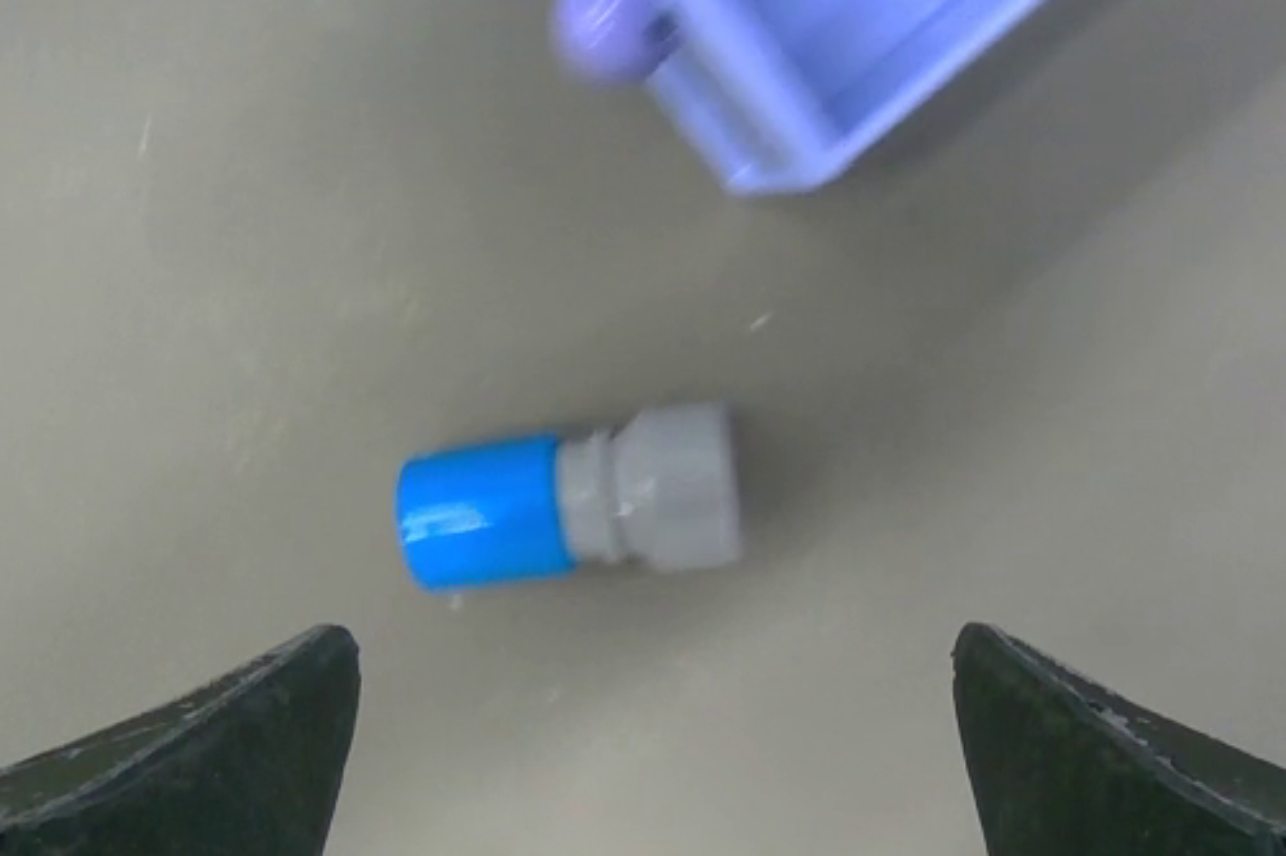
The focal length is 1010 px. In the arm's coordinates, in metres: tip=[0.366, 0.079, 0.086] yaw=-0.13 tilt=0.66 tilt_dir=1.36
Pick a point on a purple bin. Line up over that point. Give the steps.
Purple bin: pixel (885, 14)
Going straight down, the gripper lands at: (643, 577)
Error right in the picture ≈ 0.046 m
Error up in the picture ≈ 0.106 m
Picture right, in the arm's axes = (cos(yaw), sin(yaw)) = (cos(-0.13), sin(-0.13)) = (0.992, -0.130)
Picture up, in the arm's axes = (-sin(yaw), cos(yaw)) = (0.130, 0.992)
Move = error right × picture right + error up × picture up = 0.046 × (0.992, -0.130) + 0.106 × (0.130, 0.992) = (0.059, 0.099) m
Target = tip + move = (0.366, 0.079) + (0.059, 0.099) = (0.425, 0.178) m
Distance to move = √(0.059² + 0.099²) = 0.115 m
Lined up to begin with (within 0.02 m)? 0.115 ≥ 0.02, so no
